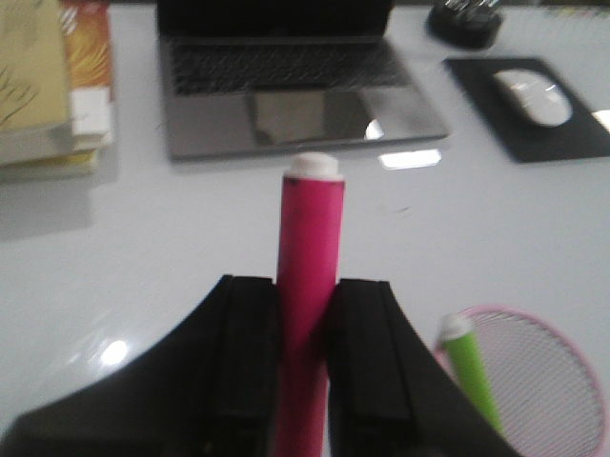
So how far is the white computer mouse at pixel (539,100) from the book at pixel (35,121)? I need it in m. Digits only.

0.534

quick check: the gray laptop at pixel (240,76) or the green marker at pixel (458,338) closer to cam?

green marker

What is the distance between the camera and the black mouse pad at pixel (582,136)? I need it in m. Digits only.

0.566

